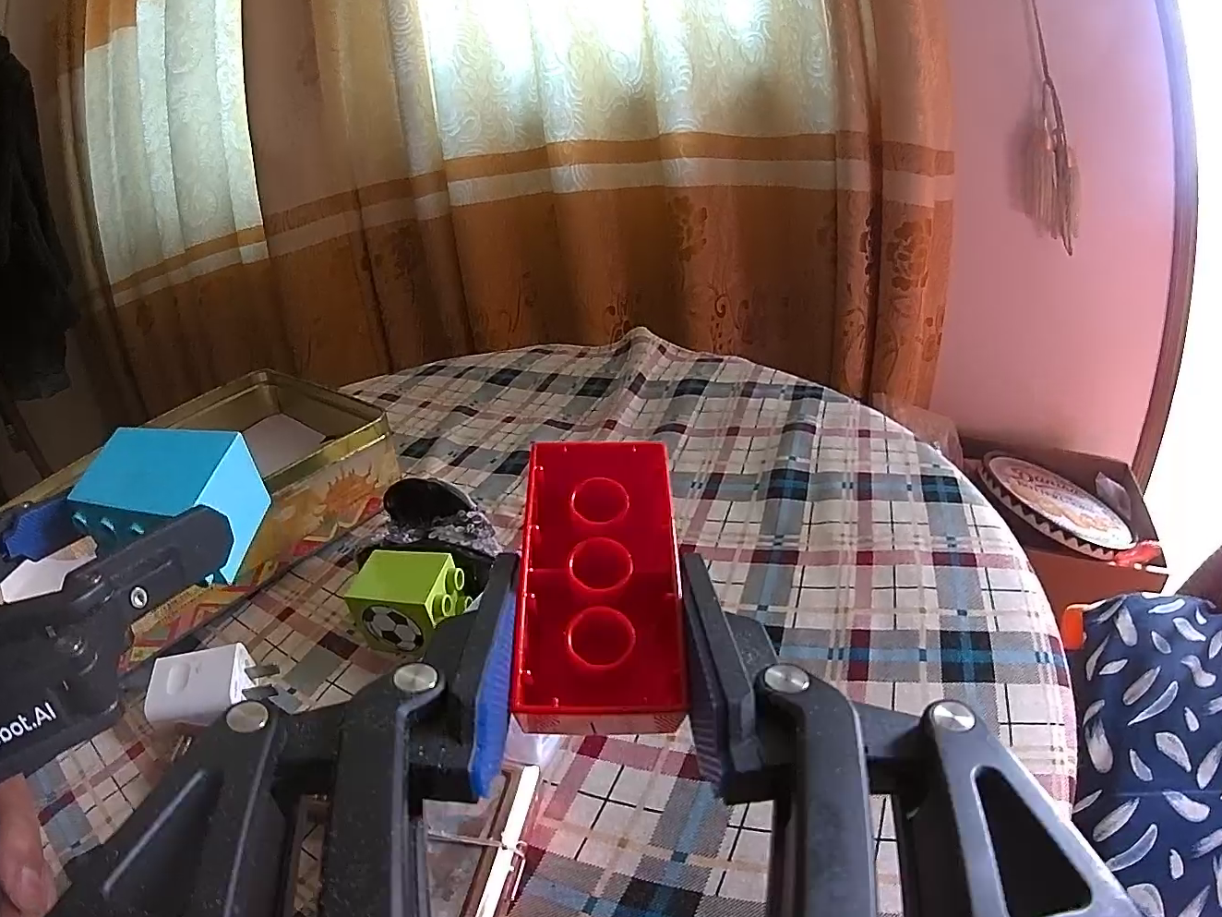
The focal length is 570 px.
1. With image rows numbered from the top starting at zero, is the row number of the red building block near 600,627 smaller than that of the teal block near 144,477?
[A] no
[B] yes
[A]
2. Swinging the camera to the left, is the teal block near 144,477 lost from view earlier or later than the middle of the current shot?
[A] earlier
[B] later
[B]
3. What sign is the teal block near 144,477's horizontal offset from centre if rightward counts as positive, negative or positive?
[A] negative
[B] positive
[A]
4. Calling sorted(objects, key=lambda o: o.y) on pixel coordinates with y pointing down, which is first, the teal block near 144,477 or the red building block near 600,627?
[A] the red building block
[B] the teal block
[B]
